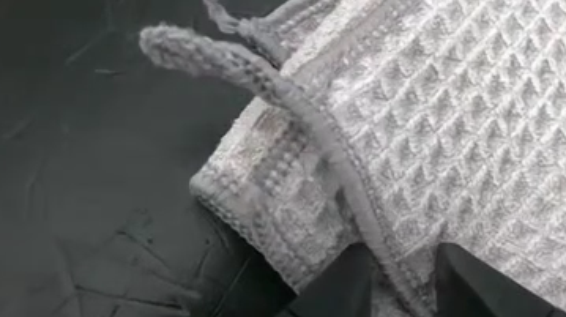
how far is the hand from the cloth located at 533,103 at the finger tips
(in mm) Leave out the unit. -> 58
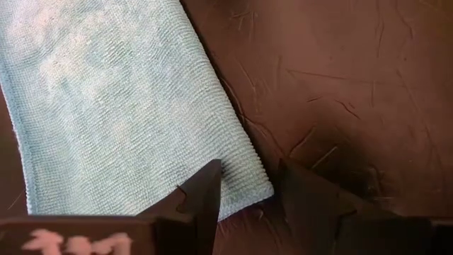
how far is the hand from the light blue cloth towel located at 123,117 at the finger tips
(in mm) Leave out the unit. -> 80
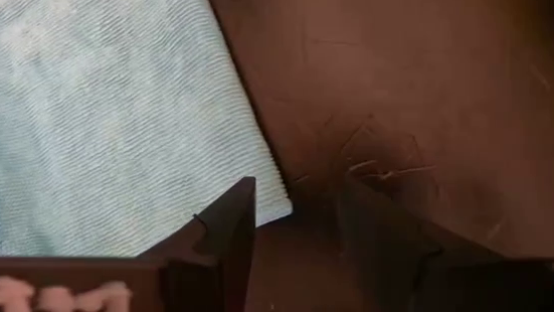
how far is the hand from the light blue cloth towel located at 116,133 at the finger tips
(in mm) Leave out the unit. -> 98
